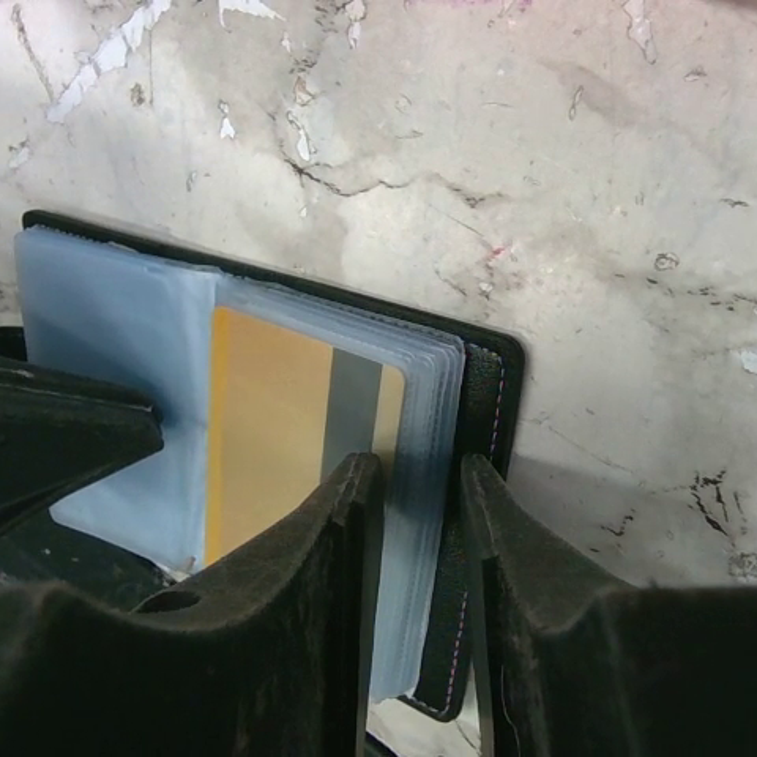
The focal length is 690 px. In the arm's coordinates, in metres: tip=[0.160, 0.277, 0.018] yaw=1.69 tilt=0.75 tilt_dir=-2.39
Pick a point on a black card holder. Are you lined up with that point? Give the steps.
Black card holder: at (494, 354)
Going straight down, the gripper lands at: (421, 468)
Gap right in the picture ≈ 0.013 m
Gap up in the picture ≈ 0.027 m
Picture right, in the arm's axes = (cos(yaw), sin(yaw)) = (cos(1.69), sin(1.69)) = (-0.119, 0.993)
Picture up, in the arm's axes = (-sin(yaw), cos(yaw)) = (-0.993, -0.119)
Move = gap right × picture right + gap up × picture up = 0.013 × (-0.119, 0.993) + 0.027 × (-0.993, -0.119) = (-0.028, 0.010) m
Goal = tip + move = (0.160, 0.277) + (-0.028, 0.010) = (0.132, 0.287) m
Distance to move = √((-0.028)² + 0.010²) = 0.030 m
Lined up (within 0.02 m)? 0.030 ≥ 0.02, so no
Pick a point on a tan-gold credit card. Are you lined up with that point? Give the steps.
Tan-gold credit card: at (305, 398)
Going straight down, the gripper lands at: (421, 468)
Gap right in the picture ≈ -0.029 m
Gap up in the picture ≈ 0.013 m
Picture right, in the arm's axes = (cos(yaw), sin(yaw)) = (cos(1.69), sin(1.69)) = (-0.119, 0.993)
Picture up, in the arm's axes = (-sin(yaw), cos(yaw)) = (-0.993, -0.119)
Move = gap right × picture right + gap up × picture up = -0.029 × (-0.119, 0.993) + 0.013 × (-0.993, -0.119) = (-0.009, -0.030) m
Goal = tip + move = (0.160, 0.277) + (-0.009, -0.030) = (0.151, 0.247) m
Distance to move = √((-0.009)² + (-0.030)²) = 0.031 m
Lined up (within 0.02 m)? 0.031 ≥ 0.02, so no
